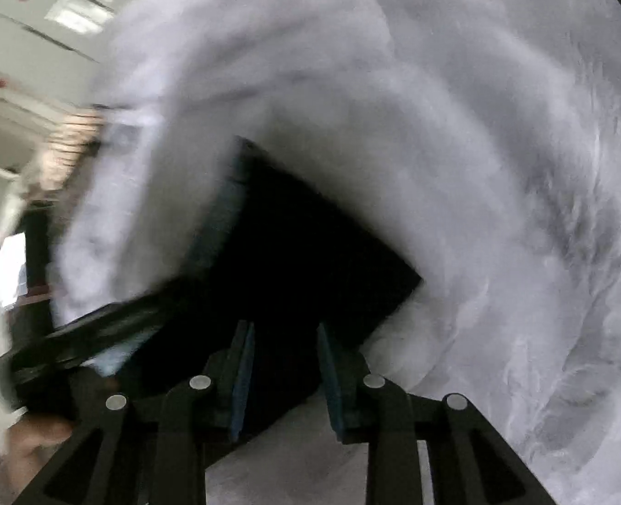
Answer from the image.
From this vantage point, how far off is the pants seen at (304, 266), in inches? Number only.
6.2
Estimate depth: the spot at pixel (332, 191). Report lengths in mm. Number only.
161
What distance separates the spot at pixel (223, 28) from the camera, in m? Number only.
0.223
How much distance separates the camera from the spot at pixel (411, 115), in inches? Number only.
5.7
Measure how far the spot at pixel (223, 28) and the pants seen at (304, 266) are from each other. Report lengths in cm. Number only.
27.1
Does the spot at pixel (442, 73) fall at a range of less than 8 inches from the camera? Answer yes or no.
Yes
